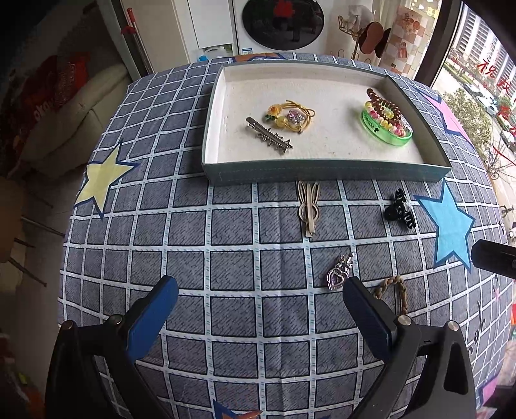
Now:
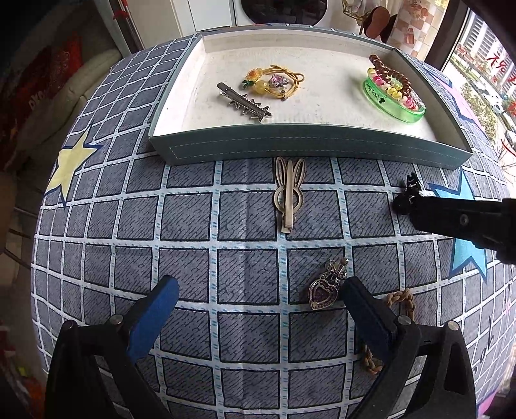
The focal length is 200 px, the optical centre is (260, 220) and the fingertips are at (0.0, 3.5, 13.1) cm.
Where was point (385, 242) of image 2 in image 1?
[380, 241]
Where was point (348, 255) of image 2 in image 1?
[353, 251]
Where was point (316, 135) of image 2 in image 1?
[327, 166]
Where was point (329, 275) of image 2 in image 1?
[340, 265]
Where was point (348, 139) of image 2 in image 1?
[350, 167]
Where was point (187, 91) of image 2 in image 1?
[217, 121]
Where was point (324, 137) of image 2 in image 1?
[333, 167]
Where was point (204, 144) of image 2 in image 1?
[247, 171]
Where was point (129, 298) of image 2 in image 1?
[183, 294]
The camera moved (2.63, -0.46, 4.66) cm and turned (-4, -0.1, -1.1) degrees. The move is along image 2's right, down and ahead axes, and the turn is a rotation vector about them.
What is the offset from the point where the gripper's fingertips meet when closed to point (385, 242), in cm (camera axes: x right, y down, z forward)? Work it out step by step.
In image 1: (380, 241)
Lens distortion: too large to triangulate
Estimated depth ≈ 11.8 cm
Right of the camera ≈ 8.7 cm
Down from the camera ≈ 1.5 cm
Offset = (right, down, depth) − fingertips = (8.7, 1.5, 11.8) − (0.0, 3.5, 13.1) = (8.7, -2.0, -1.3) cm
Between the fingers? no
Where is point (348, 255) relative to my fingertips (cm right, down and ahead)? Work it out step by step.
In image 1: (353, 251)
Lens distortion: small
Without the rotation = (353, 251) rotated by (4, 0.1, 1.1) degrees = (352, 239)
Shift in y = 239 − 255 = -16 px
Pixels from centre = 239 − 220 = 19 px
Depth = (focal length × move down − pixels from centre × move ahead) / shift = (200 × (-0.46) − 19 × 4.66) / (-16) = (-92 − 88.54) / (-16) = -180.54 / (-16) = 11.3 cm
Right of the camera ≈ 5.4 cm
Down from the camera ≈ 2.2 cm
Offset = (right, down, depth) − fingertips = (5.4, 2.2, 11.3) − (0.0, 3.5, 13.1) = (5.4, -1.3, -1.8) cm
Between the fingers? no
